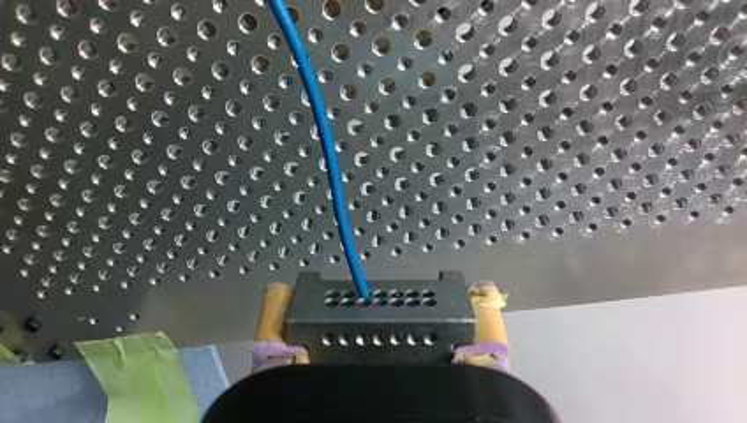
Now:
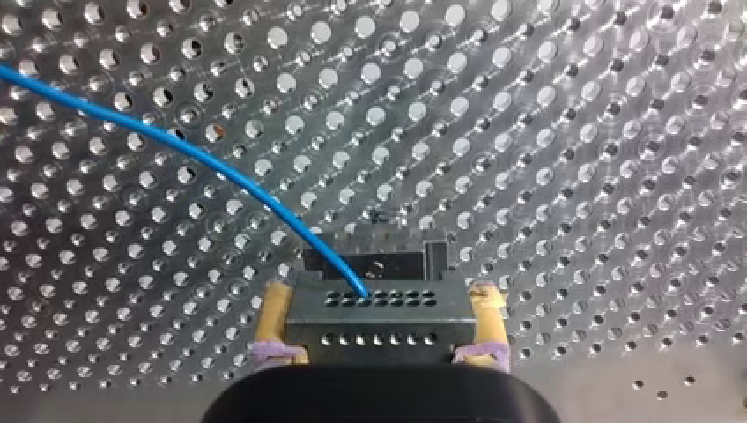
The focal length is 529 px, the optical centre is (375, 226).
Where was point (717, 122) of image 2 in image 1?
out of view
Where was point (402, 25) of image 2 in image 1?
out of view
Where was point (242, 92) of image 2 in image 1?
out of view
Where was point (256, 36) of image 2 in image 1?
out of view
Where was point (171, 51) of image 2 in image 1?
out of view
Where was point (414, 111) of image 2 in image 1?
out of view
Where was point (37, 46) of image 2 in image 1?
out of view
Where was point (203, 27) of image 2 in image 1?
out of view
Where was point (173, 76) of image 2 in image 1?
out of view
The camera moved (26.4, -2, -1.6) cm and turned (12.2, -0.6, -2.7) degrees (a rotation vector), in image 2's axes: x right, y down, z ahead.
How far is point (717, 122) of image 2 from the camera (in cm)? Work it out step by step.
Match in image 1: out of view, so can't triangulate
Depth ≈ 26.5 cm
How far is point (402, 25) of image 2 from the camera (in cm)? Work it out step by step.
Match in image 1: out of view, so can't triangulate
Depth ≈ 24.9 cm
